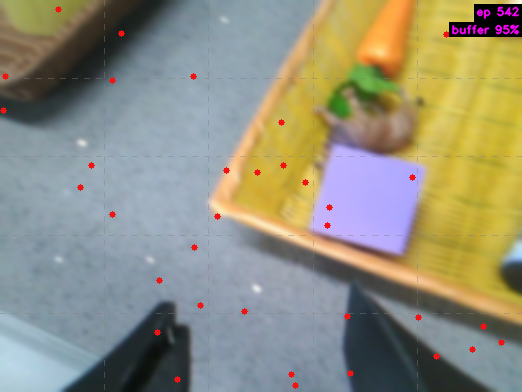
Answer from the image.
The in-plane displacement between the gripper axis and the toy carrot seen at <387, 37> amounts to 4.5 in right and 2.8 in up.
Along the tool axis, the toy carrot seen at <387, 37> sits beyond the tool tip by 13.5 in.
